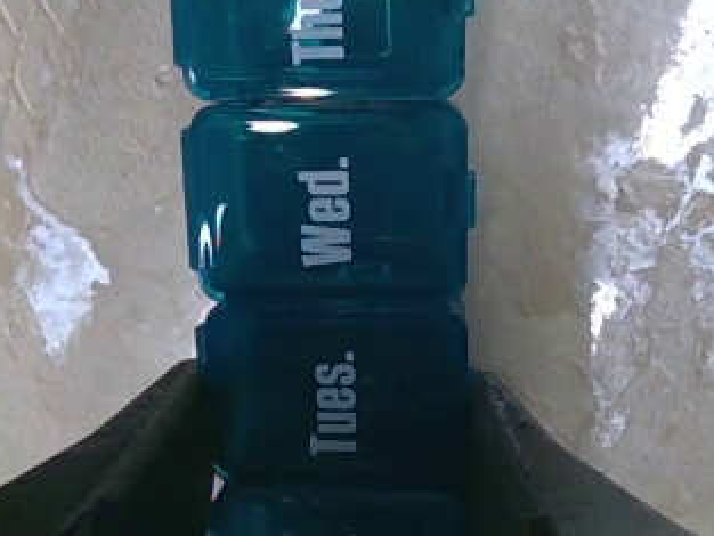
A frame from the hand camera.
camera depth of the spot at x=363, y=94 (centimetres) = 11.8
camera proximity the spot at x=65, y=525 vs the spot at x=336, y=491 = spot at x=65, y=525
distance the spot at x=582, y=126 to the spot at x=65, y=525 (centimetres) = 9.5
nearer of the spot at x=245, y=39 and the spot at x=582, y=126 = spot at x=245, y=39
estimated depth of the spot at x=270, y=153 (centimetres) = 12.1
